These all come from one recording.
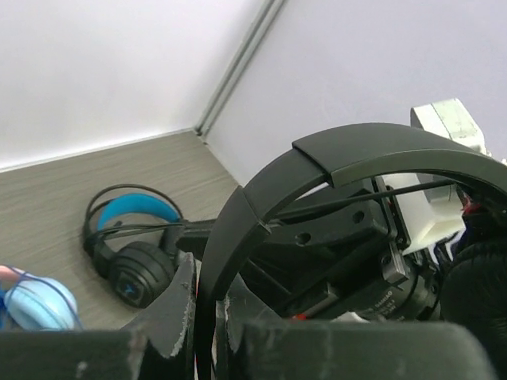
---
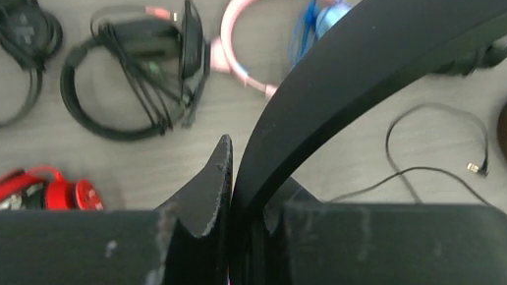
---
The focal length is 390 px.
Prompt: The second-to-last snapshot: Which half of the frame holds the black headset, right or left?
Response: Right

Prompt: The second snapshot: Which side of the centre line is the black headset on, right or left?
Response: Left

